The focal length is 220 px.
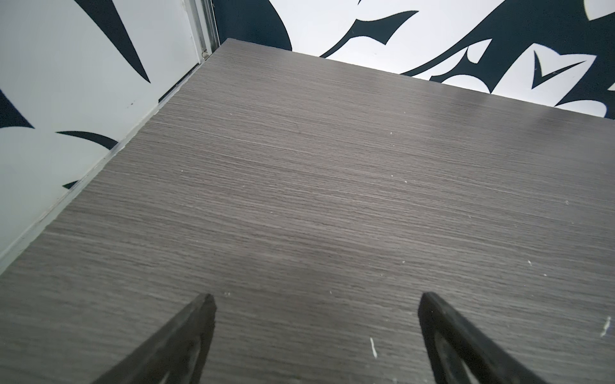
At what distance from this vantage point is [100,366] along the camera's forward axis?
115mm

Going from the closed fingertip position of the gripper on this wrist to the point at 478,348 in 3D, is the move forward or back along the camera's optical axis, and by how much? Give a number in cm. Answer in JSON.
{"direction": "back", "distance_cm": 3.1}

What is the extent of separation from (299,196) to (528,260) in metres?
0.208

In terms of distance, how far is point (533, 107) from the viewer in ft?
1.230

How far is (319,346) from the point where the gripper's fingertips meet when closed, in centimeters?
5.7

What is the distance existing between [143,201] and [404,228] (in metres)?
0.222

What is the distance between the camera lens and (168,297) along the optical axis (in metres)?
0.137

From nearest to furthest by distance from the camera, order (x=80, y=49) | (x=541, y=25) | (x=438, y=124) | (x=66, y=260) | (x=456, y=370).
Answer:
1. (x=456, y=370)
2. (x=66, y=260)
3. (x=80, y=49)
4. (x=438, y=124)
5. (x=541, y=25)

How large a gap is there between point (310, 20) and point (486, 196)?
0.346 meters

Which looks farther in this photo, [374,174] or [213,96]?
[213,96]

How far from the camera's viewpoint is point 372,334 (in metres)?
0.139

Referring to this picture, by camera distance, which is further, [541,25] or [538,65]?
[538,65]

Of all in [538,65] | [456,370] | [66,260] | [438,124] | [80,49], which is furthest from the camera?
[538,65]

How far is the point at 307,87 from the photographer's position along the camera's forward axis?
0.314m

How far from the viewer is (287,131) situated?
9.85 inches

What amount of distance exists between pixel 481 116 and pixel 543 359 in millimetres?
298

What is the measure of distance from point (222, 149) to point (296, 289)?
0.149m

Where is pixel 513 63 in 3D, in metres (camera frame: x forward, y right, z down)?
(0.364, 0.340, -0.192)

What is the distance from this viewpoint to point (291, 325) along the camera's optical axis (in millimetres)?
137

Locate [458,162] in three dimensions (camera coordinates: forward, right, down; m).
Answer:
(0.256, 0.172, -0.024)

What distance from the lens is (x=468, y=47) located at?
35.5 centimetres

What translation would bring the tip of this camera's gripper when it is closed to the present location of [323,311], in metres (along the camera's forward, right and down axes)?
(0.048, 0.007, 0.029)

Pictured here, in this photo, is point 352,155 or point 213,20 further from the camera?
point 213,20

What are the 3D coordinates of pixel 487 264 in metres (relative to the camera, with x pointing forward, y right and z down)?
(0.180, 0.146, 0.063)

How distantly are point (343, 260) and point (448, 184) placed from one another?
148 millimetres

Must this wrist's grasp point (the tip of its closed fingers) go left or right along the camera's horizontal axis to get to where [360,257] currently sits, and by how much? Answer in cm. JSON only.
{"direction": "right", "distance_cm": 3.7}

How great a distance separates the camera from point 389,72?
0.396 metres
